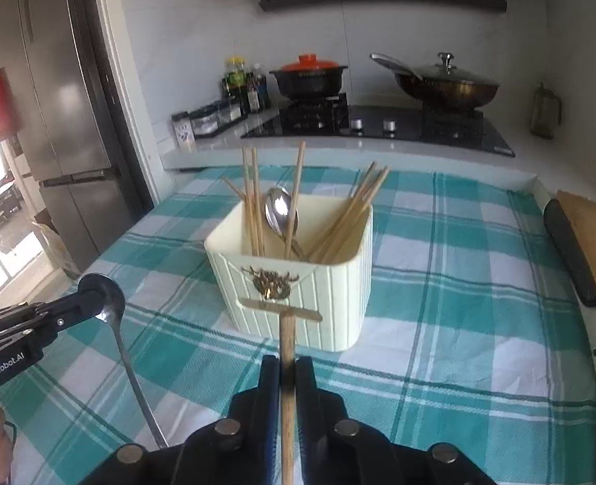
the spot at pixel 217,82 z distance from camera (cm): 110.5
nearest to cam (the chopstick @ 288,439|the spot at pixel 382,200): chopstick @ 288,439
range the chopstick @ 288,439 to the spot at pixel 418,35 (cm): 124.0
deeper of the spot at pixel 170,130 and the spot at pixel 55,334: spot at pixel 170,130
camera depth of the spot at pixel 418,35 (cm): 90.9
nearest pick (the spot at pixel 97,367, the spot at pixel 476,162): spot at pixel 97,367
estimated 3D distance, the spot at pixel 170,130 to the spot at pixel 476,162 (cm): 87.5
